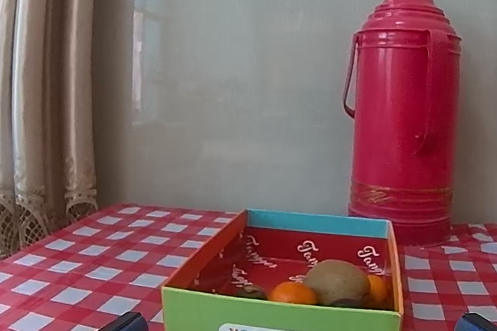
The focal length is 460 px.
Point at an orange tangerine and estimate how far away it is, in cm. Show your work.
Pixel: (294, 287)
Edge pixels: (272, 290), (316, 294)
Span in the image = sqrt((316 - 272)**2 + (294 - 290)**2) = 44 px
Actual span ~ 3.5 cm
Depth = focal length * actual span / span in the image = 460 * 3.5 / 44 = 36.6 cm
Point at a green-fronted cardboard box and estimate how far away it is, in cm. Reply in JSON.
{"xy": [266, 248], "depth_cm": 52.8}
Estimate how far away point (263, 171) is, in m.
0.763
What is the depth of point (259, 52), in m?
0.725
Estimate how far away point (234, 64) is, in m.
0.735
